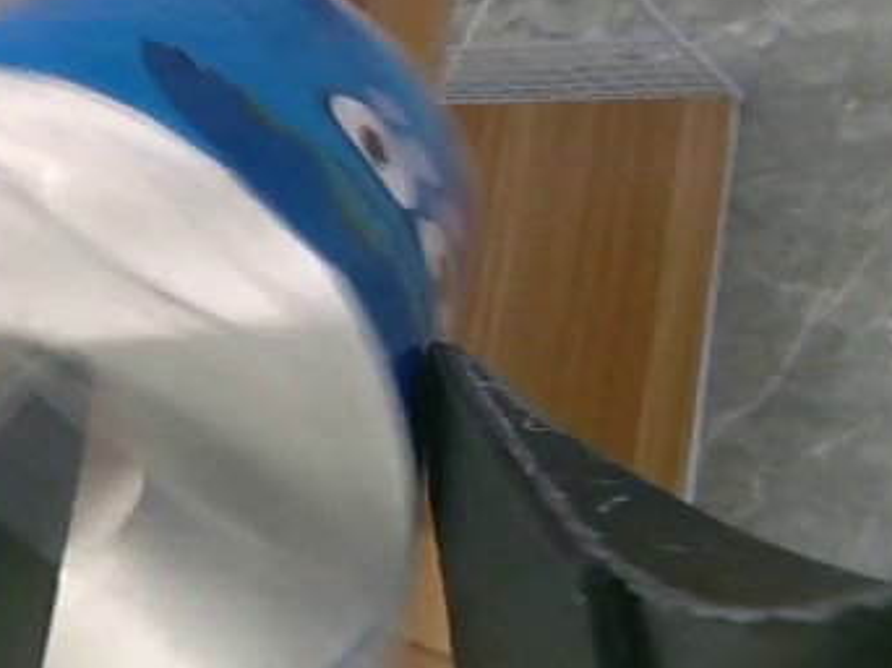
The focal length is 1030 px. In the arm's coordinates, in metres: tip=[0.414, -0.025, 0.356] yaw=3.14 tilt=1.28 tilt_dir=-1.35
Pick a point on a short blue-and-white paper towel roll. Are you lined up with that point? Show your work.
Short blue-and-white paper towel roll: pixel (173, 126)
Where the gripper would land if lowered straight down: (256, 357)
Offset right in the picture ≈ 0.013 m (as if seen from straight overhead; perspective puts the point's pixel left of the landing spot)
Offset up in the picture ≈ 0.021 m
Picture right, in the arm's axes = (cos(yaw), sin(yaw)) = (cos(3.14), sin(3.14)) = (-1.000, 0.002)
Picture up, in the arm's axes = (-sin(yaw), cos(yaw)) = (-0.002, -1.000)
Move = offset right · picture right + offset up · picture up = 0.013 · (-1.000, 0.002) + 0.021 · (-0.002, -1.000) = (-0.013, -0.021) m
New position = tip + move = (0.414, -0.025) + (-0.013, -0.021) = (0.401, -0.046) m
Length of the move = √((-0.013)² + (-0.021)²) = 0.025 m
Lined up (within 0.02 m)? 0.025 ≥ 0.02, so no
